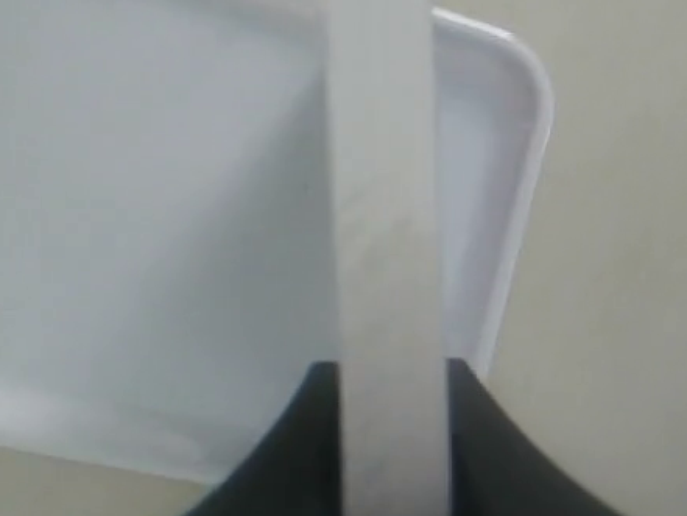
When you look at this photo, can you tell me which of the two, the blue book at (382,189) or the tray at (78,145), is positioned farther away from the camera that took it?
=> tray
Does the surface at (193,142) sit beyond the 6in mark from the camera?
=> yes
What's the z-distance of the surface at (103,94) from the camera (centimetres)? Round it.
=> 29
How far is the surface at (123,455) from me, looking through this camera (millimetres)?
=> 293
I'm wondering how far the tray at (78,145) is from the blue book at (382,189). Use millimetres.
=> 220
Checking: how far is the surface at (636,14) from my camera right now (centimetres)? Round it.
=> 31
